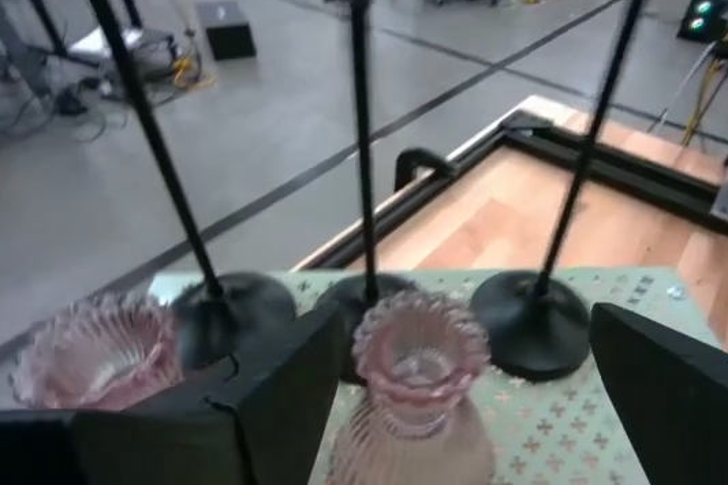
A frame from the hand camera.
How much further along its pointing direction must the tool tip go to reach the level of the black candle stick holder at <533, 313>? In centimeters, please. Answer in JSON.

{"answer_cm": 10.0}

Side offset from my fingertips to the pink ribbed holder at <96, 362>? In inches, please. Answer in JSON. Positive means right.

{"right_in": -4.2}

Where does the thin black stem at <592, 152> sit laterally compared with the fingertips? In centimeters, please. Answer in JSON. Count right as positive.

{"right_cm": 5.2}

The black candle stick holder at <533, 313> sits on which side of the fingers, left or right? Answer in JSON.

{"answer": "right"}

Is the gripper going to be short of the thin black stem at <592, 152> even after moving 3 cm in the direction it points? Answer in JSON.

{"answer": true}

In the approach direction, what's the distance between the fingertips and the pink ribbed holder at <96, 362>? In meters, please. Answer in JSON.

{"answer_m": 0.010}

